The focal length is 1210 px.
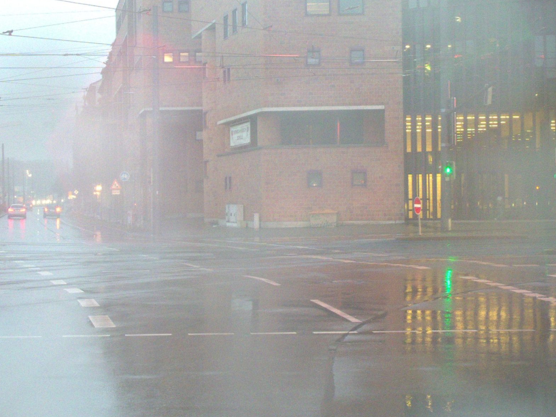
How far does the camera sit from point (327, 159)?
6624 cm

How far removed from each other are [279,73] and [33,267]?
58.7 ft

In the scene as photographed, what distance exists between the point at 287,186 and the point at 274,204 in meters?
1.18

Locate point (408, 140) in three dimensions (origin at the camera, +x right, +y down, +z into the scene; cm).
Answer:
(708, -364, 6589)

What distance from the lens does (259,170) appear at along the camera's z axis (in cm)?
6963

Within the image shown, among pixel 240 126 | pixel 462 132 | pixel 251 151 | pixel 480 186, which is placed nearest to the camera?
pixel 462 132

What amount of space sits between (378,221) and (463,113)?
10.3 m

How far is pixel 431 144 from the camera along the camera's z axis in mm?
65885

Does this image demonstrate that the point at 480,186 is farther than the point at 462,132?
Yes

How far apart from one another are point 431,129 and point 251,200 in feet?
39.7

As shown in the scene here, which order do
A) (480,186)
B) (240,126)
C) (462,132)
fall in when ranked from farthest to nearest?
(240,126) → (480,186) → (462,132)

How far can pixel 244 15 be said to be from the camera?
7311cm

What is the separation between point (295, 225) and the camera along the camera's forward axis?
6634 cm

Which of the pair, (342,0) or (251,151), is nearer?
(342,0)

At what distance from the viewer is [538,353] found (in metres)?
41.9

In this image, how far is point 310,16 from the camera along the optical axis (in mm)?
66143

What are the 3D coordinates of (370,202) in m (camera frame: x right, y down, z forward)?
(5.03, -0.34, 66.07)

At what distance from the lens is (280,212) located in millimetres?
66358

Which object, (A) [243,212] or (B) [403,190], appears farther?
(A) [243,212]

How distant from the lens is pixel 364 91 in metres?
66.1

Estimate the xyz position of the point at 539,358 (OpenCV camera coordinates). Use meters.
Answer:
(9.02, 5.13, 41.93)

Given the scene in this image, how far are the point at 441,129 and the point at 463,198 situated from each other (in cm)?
393

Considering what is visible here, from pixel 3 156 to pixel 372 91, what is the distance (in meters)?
20.6
